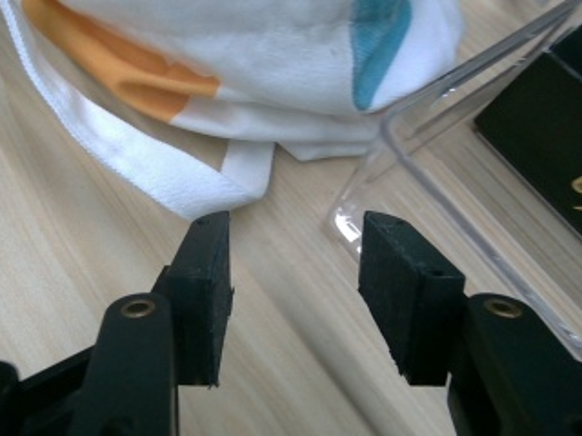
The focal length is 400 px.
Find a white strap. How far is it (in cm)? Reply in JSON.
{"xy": [197, 191], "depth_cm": 15.4}
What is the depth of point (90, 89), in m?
0.185
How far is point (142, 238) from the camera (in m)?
0.177
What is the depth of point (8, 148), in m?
0.187
